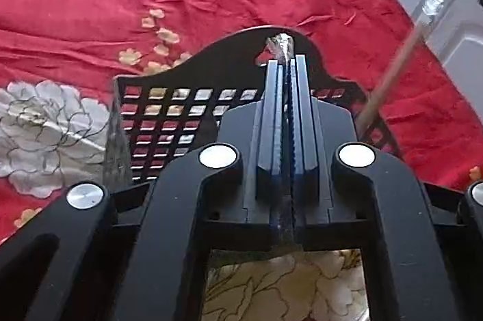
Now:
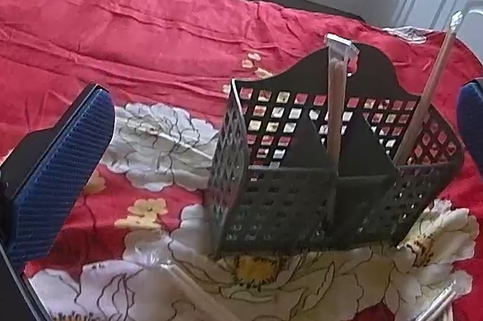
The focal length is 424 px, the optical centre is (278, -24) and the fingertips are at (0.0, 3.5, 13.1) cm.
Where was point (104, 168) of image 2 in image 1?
out of view
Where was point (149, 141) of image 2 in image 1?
[33, 133]
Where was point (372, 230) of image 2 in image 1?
[293, 235]
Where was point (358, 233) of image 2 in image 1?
[277, 241]
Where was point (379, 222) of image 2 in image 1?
[301, 225]
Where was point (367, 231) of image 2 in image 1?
[288, 237]
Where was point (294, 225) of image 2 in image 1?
[202, 241]
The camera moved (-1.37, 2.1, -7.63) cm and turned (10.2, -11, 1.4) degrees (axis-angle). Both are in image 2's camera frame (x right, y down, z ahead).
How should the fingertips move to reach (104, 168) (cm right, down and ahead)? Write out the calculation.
Match in image 1: out of view, so can't triangulate
Estimated depth ~ 29.7 cm
Right of the camera ~ -14.2 cm
Down from the camera ~ 15.7 cm
From the fingertips = (right, down, depth) - fingertips = (-14.2, 15.7, 29.7) - (0.0, 3.5, 13.1) = (-14.2, 12.2, 16.6) cm
Would closing now pinch that exact spot? no
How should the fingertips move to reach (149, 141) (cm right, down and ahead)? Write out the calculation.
Match in image 1: (33, 133)
Lens distortion: too large to triangulate
Estimated depth ~ 33.8 cm
Right of the camera ~ -11.3 cm
Down from the camera ~ 14.5 cm
From the fingertips = (right, down, depth) - fingertips = (-11.3, 14.5, 33.8) - (0.0, 3.5, 13.1) = (-11.3, 11.0, 20.7) cm
Would closing now pinch that exact spot? no
